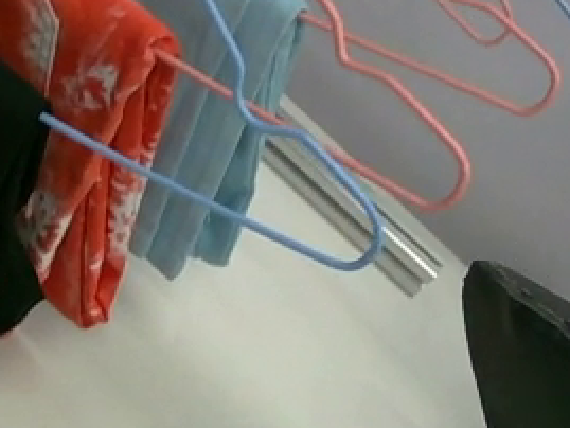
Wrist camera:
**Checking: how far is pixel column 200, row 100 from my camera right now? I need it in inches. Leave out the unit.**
20

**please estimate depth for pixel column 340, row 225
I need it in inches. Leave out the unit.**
34

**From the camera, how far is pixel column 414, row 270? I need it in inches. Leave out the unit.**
33

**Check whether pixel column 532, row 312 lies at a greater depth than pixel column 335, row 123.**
no

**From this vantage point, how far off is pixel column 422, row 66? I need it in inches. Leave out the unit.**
35

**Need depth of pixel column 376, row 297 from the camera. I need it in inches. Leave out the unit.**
33

